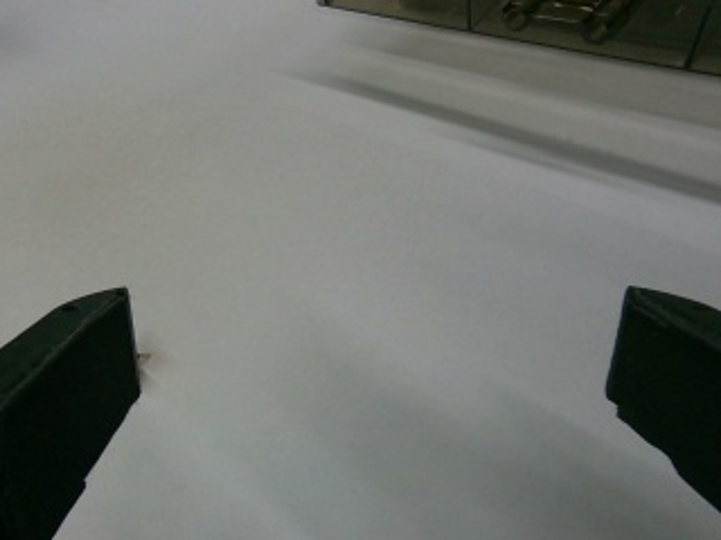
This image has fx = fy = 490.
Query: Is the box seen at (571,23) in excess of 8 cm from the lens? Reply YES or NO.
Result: YES.
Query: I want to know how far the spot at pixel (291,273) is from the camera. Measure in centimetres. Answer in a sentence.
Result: Along the camera's viewing axis, the spot at pixel (291,273) is 16.7 cm out.
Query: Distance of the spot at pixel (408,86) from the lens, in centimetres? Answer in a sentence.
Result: The range from the camera to the spot at pixel (408,86) is 22.7 cm.
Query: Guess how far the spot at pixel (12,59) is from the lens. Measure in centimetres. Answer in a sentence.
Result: The spot at pixel (12,59) sits 33.7 cm from the camera.
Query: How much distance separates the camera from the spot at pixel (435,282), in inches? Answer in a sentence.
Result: The distance between the lens and the spot at pixel (435,282) is 6.1 in.
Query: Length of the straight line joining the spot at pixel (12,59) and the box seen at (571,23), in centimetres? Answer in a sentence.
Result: The straight-line distance between the spot at pixel (12,59) and the box seen at (571,23) is 37.6 cm.
